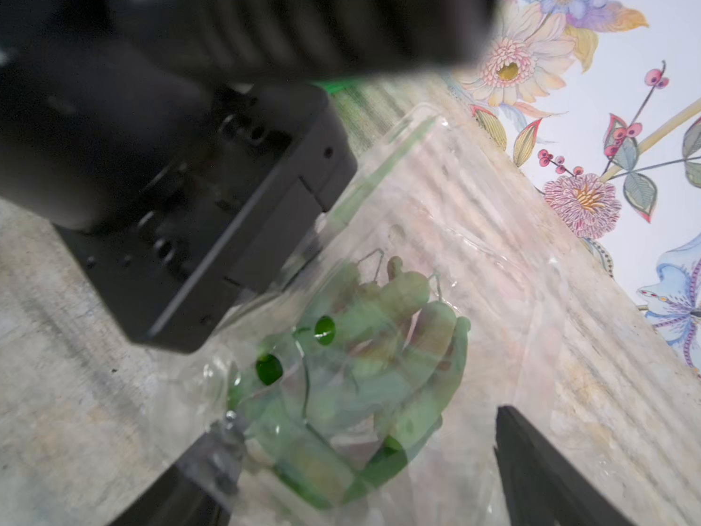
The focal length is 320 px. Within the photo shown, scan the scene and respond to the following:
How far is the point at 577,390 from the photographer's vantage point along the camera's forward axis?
1.021 ft

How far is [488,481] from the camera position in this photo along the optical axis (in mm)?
233

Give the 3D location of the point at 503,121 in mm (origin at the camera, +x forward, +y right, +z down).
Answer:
(390, 198, -170)

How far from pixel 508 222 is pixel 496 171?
0.07m

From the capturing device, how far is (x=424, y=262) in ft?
0.94

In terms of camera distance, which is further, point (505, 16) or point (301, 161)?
point (505, 16)

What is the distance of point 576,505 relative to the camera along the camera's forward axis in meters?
0.06

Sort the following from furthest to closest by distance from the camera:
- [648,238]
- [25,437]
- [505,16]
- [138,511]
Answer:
[648,238] > [505,16] > [25,437] > [138,511]

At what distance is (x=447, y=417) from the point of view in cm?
23.8

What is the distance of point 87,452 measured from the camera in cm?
15.5

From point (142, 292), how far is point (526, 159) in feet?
1.46

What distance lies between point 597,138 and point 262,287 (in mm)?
420

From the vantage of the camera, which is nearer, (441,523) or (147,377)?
(147,377)

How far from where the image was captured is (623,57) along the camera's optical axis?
0.948ft

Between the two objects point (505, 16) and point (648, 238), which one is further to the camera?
point (648, 238)

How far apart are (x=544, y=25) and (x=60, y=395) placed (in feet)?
1.56

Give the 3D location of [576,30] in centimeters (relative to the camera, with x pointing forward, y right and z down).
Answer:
(30.0, 23.2, -22.1)

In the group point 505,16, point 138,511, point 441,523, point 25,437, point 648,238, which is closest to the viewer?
point 138,511

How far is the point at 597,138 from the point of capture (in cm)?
33.6

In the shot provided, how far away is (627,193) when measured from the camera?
346 mm

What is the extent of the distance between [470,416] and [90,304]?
257 mm

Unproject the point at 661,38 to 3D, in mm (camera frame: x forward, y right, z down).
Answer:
(267, 289, -194)

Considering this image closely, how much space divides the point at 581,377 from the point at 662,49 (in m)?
0.31
